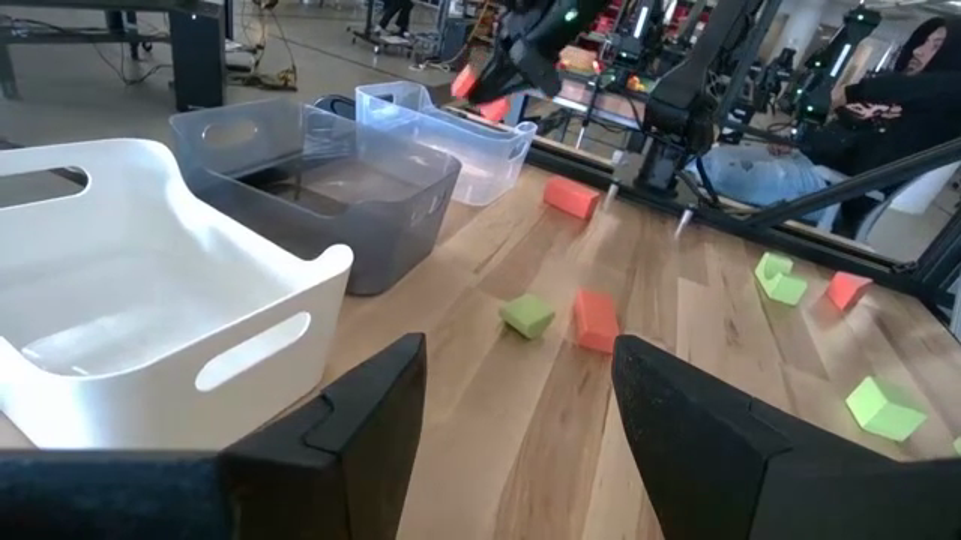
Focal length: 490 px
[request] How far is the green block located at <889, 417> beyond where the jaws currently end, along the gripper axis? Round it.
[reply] about 20 centimeters
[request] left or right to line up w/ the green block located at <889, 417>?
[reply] right
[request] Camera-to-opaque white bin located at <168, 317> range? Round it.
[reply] about 30 centimeters
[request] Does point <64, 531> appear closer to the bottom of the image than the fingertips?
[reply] yes
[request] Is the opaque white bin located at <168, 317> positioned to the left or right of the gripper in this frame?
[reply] left
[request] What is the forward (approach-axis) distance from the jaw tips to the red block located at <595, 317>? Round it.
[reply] about 26 centimeters
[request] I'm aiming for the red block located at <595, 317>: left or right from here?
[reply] right
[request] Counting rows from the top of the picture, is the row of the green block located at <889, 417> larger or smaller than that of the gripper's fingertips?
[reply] larger
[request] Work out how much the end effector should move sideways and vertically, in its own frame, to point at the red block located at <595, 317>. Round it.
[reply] right 8 centimeters; down 11 centimeters
